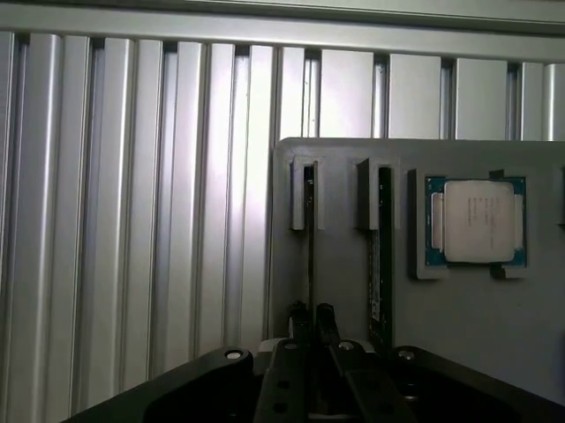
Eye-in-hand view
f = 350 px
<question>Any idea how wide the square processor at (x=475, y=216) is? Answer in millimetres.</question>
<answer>51 millimetres.</answer>
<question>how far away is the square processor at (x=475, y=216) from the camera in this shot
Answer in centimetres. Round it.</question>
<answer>17 centimetres.</answer>
